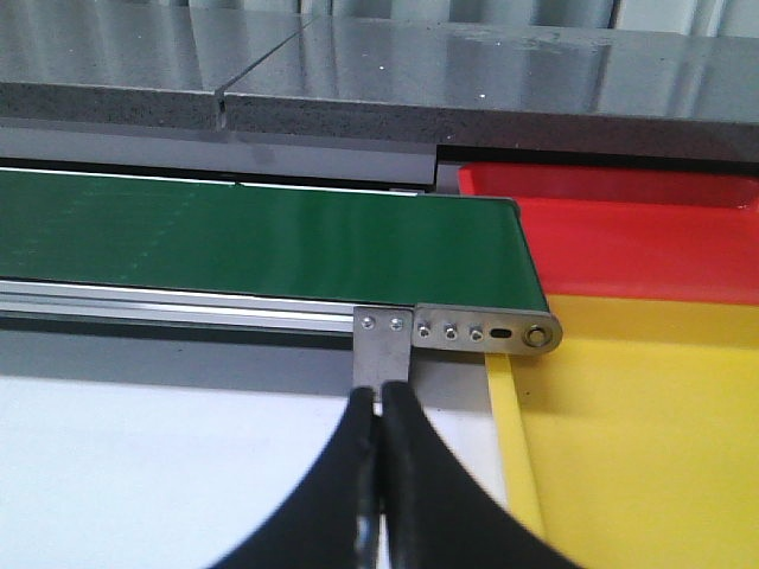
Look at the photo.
Q: Fingertip proximity: the green conveyor belt or the yellow tray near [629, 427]?
A: the yellow tray
